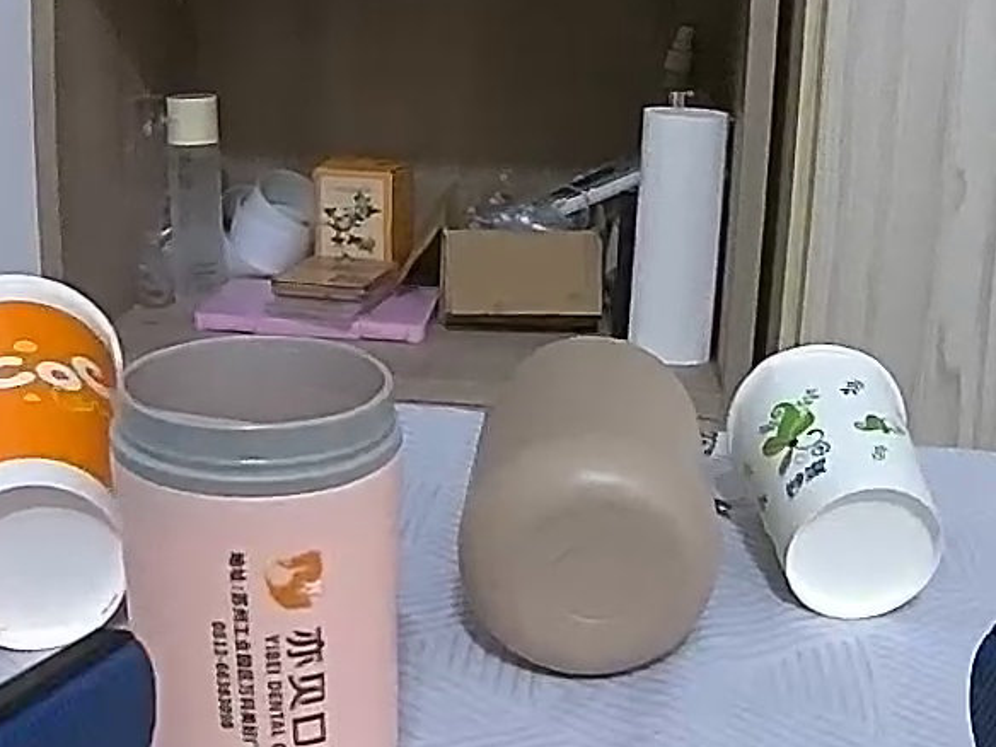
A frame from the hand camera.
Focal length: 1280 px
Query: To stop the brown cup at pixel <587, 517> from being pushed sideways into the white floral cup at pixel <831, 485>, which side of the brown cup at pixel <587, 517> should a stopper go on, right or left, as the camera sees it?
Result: right
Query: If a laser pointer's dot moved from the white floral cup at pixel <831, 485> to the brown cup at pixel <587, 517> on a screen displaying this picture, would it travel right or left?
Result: left
